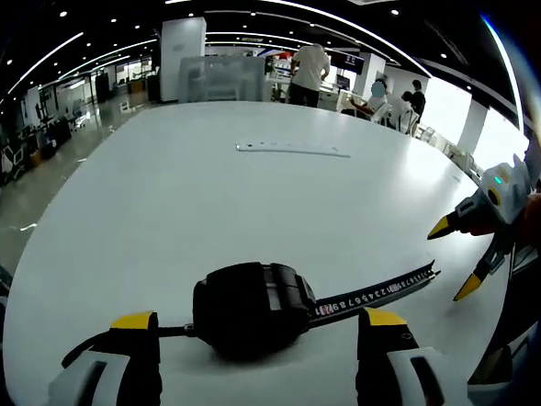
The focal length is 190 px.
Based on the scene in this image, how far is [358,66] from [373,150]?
12.647ft

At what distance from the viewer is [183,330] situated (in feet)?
0.448

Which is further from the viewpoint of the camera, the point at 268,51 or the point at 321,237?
the point at 268,51

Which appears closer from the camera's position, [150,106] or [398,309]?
[398,309]

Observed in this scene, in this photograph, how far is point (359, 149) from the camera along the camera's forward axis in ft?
1.831

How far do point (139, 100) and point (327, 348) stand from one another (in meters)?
6.400

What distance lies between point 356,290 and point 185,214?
0.237 m

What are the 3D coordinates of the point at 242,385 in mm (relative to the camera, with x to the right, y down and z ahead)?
(-22, 150, 107)

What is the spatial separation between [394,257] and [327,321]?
15.2cm

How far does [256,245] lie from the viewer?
22.7cm

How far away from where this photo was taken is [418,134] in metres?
3.716

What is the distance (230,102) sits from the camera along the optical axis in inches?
32.33

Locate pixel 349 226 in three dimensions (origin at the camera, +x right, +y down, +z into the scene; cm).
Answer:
(11.8, 3.4, 27.4)

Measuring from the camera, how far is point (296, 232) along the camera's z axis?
25.1 cm

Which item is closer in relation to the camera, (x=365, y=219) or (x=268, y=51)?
(x=365, y=219)

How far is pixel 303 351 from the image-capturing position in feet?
0.451

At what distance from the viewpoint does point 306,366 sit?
12.5 centimetres

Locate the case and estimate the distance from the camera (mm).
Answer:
[252, 308], 92 mm
